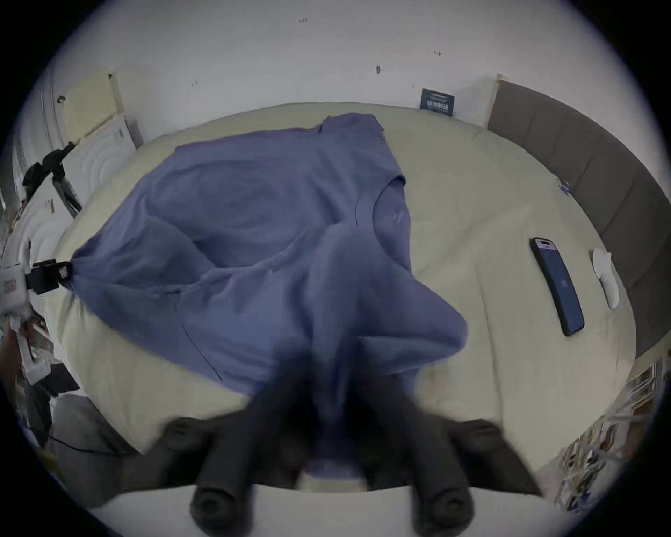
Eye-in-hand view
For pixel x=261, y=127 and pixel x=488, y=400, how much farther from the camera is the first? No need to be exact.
About 13 inches.
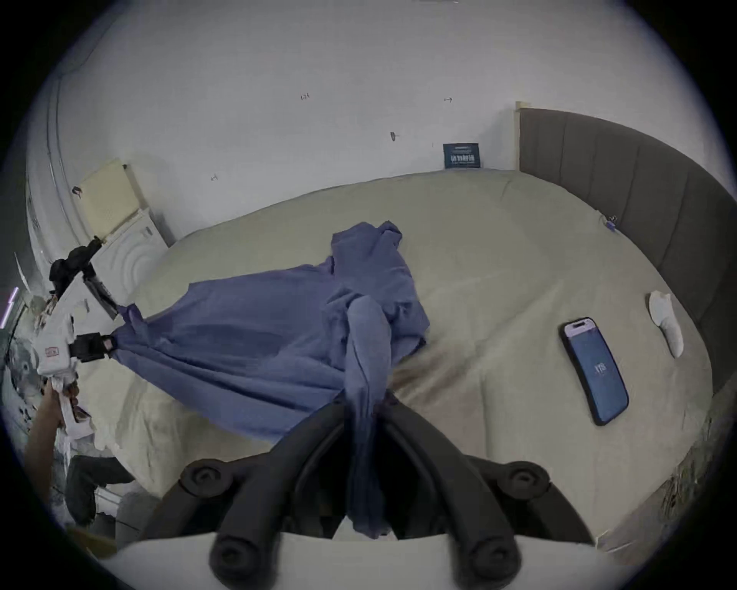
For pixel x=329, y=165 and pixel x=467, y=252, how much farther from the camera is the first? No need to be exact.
About 21 inches.
